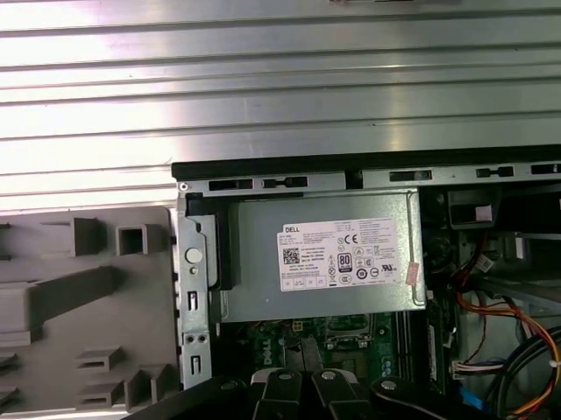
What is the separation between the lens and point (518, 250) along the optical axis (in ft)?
1.23

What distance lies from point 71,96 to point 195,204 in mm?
279

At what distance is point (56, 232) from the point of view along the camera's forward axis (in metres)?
0.37

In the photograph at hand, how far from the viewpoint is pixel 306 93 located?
0.39m

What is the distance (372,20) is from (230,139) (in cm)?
21.2

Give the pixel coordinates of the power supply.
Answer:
[323,253]

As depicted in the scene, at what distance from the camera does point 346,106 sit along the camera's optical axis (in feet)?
1.27

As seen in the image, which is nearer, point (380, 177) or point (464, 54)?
point (380, 177)

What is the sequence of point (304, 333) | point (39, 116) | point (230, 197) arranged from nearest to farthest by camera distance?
point (230, 197), point (304, 333), point (39, 116)

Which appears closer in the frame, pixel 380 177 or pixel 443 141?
pixel 380 177

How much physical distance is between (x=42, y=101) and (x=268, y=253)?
0.34m

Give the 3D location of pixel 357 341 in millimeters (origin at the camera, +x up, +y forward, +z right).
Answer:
(-132, 358, 79)

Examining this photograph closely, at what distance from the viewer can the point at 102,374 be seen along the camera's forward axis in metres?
0.36

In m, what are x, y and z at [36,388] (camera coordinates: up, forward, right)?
(-0.185, 0.362, -0.258)

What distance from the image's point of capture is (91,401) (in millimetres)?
346

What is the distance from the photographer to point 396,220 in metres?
0.22

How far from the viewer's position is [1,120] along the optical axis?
14.92 inches

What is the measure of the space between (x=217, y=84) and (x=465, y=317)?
372 millimetres
